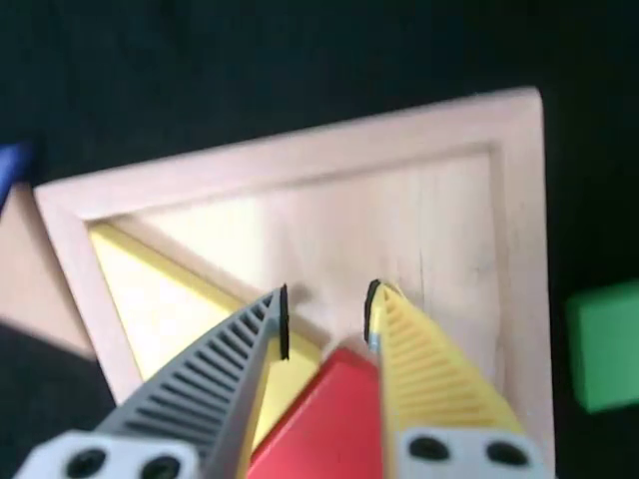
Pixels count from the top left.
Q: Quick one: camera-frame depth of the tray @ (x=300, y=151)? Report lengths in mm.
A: About 103mm from the camera.
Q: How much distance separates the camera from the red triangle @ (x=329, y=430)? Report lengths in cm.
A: Looks like 12.0cm.
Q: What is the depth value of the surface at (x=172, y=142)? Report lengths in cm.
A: Roughly 10.5cm from the viewpoint.
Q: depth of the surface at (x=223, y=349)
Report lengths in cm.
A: That's 9.7cm.
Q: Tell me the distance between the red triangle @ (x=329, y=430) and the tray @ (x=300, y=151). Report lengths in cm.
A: My estimate is 7.3cm.
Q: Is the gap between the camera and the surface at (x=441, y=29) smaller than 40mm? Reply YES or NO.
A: NO
